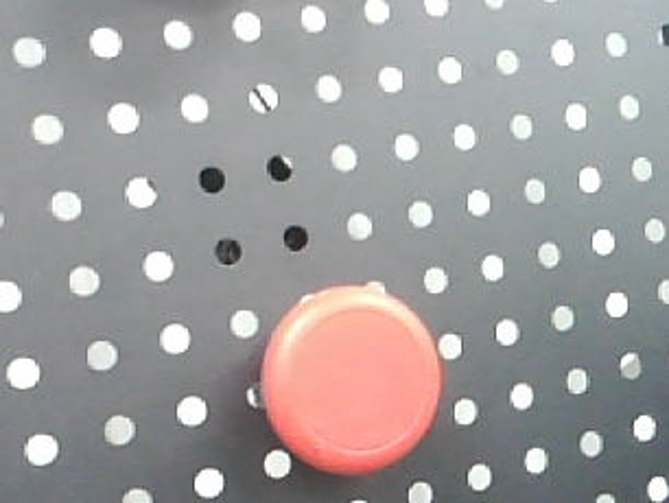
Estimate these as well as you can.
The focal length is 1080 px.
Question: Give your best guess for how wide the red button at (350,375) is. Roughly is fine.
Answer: 4 cm

